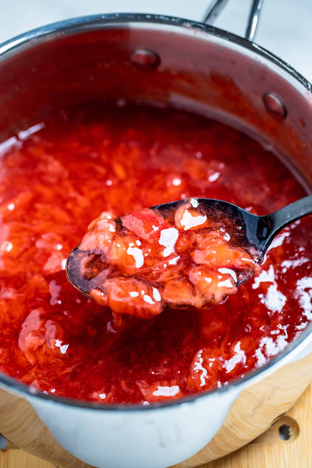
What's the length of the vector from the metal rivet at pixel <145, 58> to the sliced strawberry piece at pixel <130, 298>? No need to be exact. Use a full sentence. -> The distance separating the metal rivet at pixel <145, 58> and the sliced strawberry piece at pixel <130, 298> is roughly 13 cm.
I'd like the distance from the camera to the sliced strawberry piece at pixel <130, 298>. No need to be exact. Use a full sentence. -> The sliced strawberry piece at pixel <130, 298> is at a depth of 26 cm.
